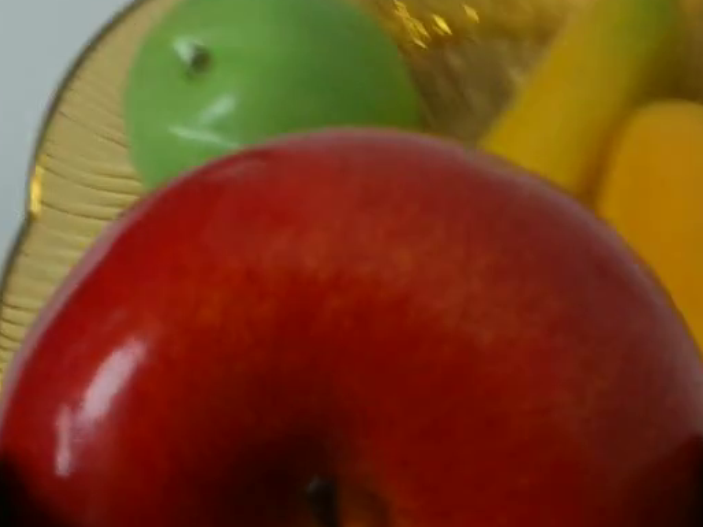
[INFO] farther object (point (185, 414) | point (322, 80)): point (322, 80)
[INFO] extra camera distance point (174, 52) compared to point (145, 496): 0.235 m
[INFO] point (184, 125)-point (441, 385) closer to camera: point (441, 385)
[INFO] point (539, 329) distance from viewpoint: 0.106 m
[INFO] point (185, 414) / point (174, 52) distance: 0.249 m
